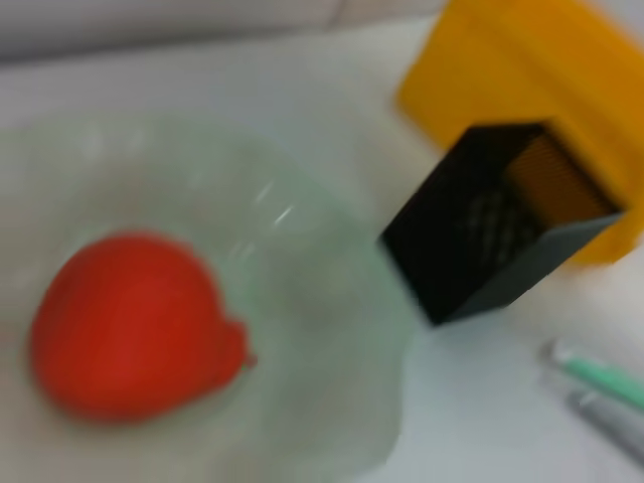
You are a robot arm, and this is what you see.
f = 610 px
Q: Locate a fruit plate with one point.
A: x=342, y=303
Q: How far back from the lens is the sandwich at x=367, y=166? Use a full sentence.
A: No sandwich in view, so I can't say.
